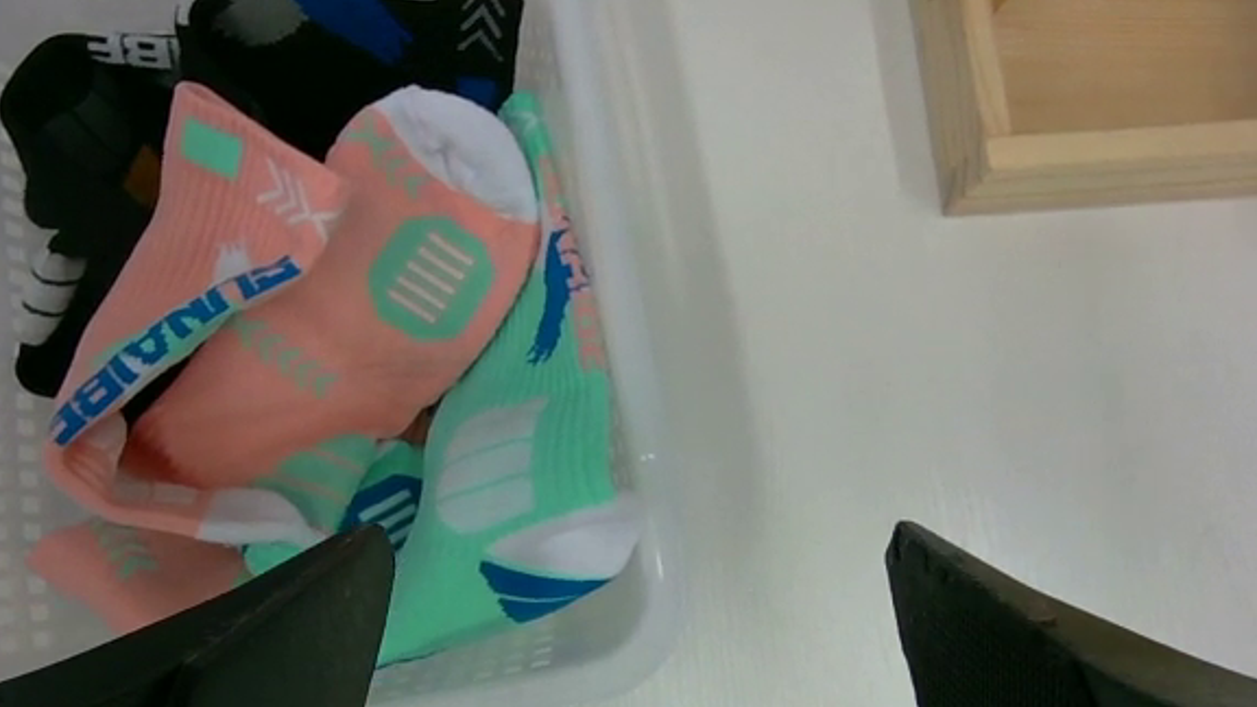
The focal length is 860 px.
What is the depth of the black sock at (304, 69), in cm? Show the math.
True size ≈ 12.2 cm
Opposite edges: (182, 69), (513, 69)
Size in the image = 513 - 182 = 331 px
Depth = focal length · true size / size in the image = 860 · 12.2 / 331 = 31.7 cm
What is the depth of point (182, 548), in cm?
32.2
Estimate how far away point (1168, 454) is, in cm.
39.9
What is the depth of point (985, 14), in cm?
38.0
